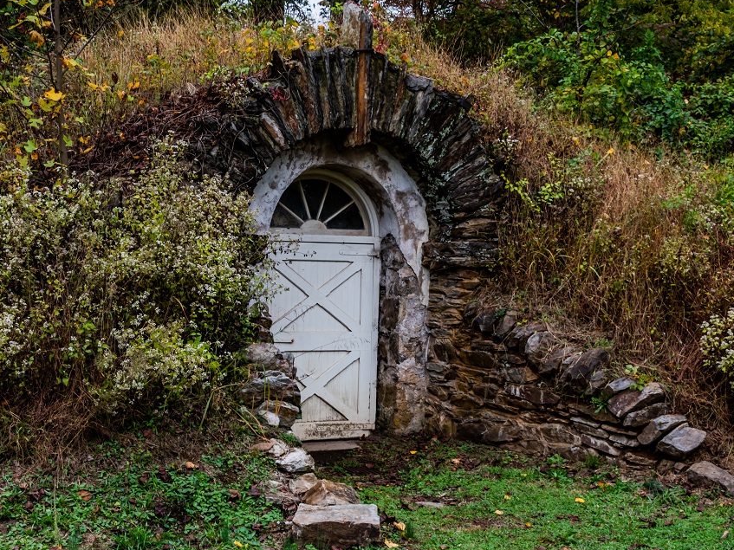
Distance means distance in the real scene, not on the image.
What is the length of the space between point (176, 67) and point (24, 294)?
3163mm

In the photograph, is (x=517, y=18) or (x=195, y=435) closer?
(x=195, y=435)

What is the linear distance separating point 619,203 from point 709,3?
7115 millimetres

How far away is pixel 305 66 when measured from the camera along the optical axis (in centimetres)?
687

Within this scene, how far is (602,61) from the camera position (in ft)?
32.4

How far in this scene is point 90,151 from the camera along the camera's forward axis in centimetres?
651

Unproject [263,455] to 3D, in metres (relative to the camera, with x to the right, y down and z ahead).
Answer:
(-0.77, 1.34, 5.40)

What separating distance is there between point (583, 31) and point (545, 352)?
6.53 metres

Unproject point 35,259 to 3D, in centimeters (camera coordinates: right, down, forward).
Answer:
(-252, -12, 554)

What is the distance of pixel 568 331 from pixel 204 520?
403 cm

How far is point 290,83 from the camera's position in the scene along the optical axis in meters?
6.81

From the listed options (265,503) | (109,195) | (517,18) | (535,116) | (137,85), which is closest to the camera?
(265,503)

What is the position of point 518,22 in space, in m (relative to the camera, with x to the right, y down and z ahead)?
(2.76, -4.60, 13.25)

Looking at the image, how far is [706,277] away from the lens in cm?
686

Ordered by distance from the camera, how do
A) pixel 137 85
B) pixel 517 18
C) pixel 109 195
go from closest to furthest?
pixel 109 195 → pixel 137 85 → pixel 517 18

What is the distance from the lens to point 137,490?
481 cm

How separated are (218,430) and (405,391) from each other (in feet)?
9.70

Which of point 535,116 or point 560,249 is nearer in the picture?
point 560,249

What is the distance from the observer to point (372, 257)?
8142 mm

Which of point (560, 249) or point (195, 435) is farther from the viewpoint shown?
point (560, 249)

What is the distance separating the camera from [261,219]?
7.10 meters

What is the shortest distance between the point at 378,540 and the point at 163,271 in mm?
2520

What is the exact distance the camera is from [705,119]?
10728 millimetres
